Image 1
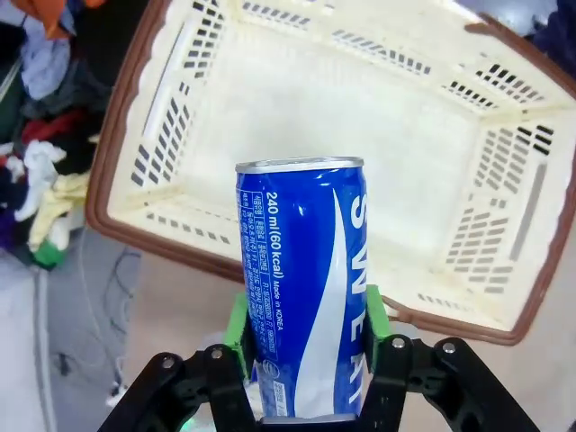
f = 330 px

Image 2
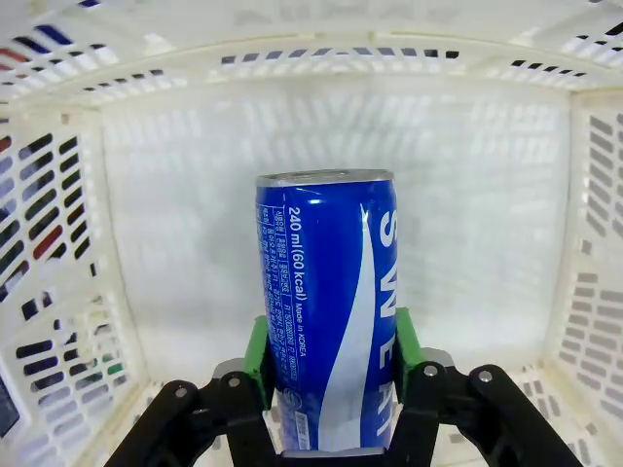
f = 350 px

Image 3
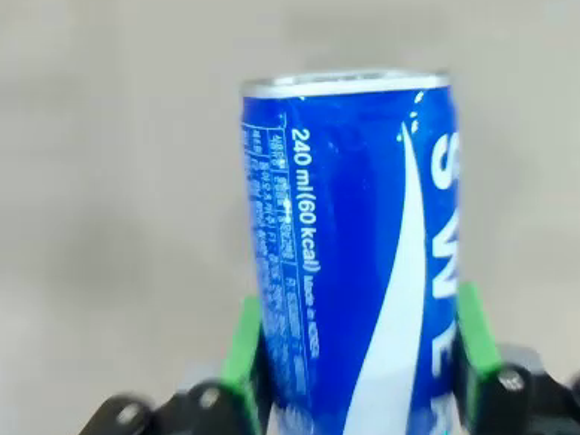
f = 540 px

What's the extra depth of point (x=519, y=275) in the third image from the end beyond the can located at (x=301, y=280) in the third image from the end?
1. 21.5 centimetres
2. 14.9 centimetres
2.
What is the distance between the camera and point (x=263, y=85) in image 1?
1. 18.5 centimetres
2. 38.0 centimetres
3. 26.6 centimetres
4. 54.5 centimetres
2.
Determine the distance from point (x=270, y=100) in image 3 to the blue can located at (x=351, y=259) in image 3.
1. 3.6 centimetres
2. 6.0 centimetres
1.
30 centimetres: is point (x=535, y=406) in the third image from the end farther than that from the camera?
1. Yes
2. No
1.
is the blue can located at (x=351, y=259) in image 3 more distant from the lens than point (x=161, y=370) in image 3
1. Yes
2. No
2.
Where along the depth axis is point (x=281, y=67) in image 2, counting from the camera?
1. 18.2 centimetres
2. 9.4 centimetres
1.
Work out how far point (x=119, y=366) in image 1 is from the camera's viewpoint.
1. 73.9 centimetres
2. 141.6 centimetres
2.
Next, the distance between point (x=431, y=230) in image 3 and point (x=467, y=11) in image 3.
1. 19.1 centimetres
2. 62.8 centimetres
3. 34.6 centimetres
1.
